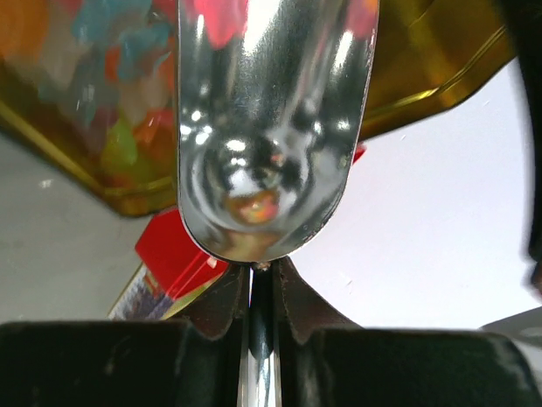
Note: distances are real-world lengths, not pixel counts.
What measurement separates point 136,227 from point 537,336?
266mm

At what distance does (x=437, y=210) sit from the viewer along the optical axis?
0.455m

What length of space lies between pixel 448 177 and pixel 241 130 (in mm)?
402

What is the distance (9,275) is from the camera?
0.213 m

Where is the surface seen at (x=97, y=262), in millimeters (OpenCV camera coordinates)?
(-146, 49, 287)

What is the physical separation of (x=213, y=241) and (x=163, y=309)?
27.3 centimetres

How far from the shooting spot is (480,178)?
42.4cm

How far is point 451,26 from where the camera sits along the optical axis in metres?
0.152

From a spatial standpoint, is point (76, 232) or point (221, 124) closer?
point (221, 124)

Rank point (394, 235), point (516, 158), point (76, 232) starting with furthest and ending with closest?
point (394, 235) → point (516, 158) → point (76, 232)

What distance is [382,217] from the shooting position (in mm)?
493

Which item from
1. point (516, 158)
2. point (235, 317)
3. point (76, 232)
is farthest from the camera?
point (516, 158)

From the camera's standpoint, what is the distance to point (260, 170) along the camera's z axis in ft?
0.395

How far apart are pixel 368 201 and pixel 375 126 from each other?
34.2 cm

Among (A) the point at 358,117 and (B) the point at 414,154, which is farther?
(B) the point at 414,154

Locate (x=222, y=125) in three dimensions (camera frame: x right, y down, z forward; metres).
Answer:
(-0.017, -0.027, 0.120)

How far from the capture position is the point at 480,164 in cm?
42.1

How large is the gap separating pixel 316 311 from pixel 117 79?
12.7cm

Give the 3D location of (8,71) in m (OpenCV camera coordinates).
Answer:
(-0.087, -0.044, 0.113)

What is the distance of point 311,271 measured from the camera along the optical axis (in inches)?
22.34

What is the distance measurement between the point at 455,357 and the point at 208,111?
10.6cm

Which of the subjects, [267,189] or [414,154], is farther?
[414,154]

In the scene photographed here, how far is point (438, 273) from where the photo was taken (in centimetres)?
46.9
